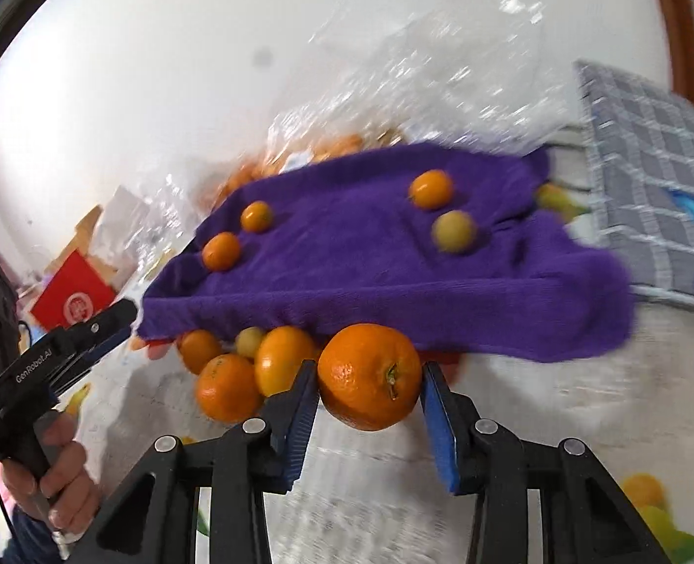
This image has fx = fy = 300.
i need the depth for the towel at (364,252)
Give it in inches.
9
Of point (374,90) and point (514,454), which is a longer way from the camera?
point (374,90)
I need the depth offset of point (245,163) relative to point (252,303), please. Give it in inches.
12
the depth at point (162,421) in inches?
7
